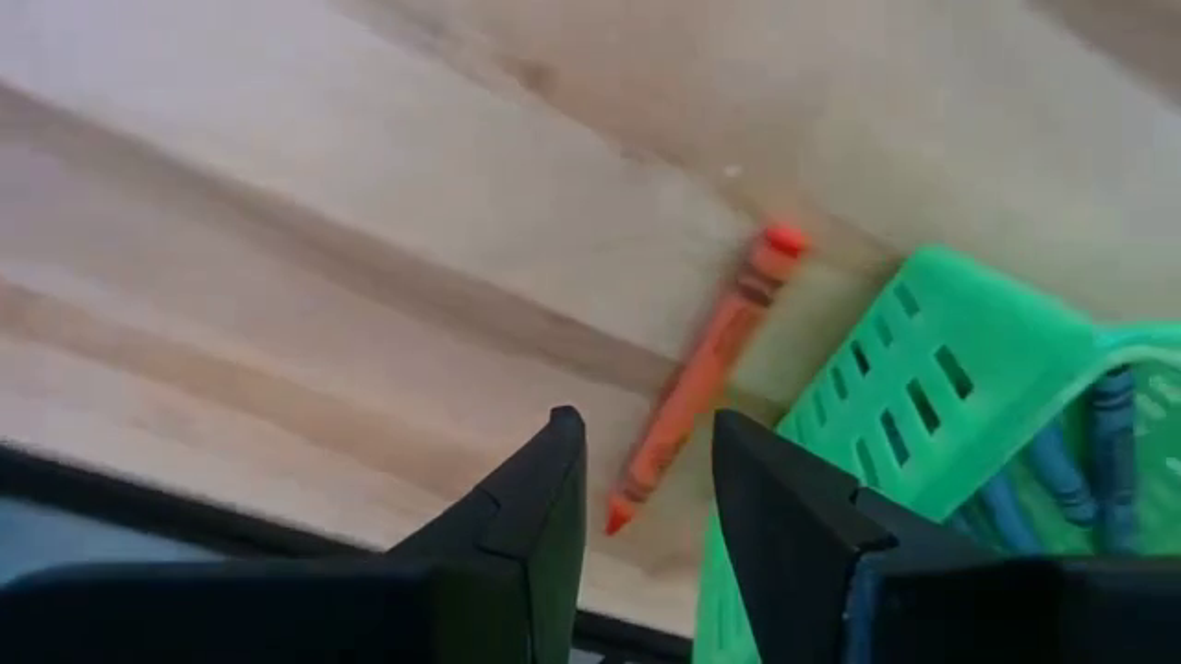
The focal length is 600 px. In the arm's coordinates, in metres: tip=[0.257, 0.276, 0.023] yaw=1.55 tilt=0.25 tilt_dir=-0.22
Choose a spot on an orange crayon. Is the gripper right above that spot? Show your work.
Orange crayon: at (705, 375)
Spot straight below the gripper: (656, 341)
Gap right in the picture ≈ 0.011 m
Gap up in the picture ≈ -0.006 m
Picture right, in the arm's axes = (cos(yaw), sin(yaw)) = (cos(1.55), sin(1.55)) = (0.021, 1.000)
Picture up, in the arm's axes = (-sin(yaw), cos(yaw)) = (-1.000, 0.021)
Move = gap right × picture right + gap up × picture up = 0.011 × (0.021, 1.000) + (-0.006) × (-1.000, 0.021) = (0.006, 0.011) m
Goal = tip + move = (0.257, 0.276) + (0.006, 0.011) = (0.263, 0.287) m
Length of the move = √(0.006² + 0.011²) = 0.013 m
Lined up (within 0.02 m)? 0.013 < 0.02, so yes
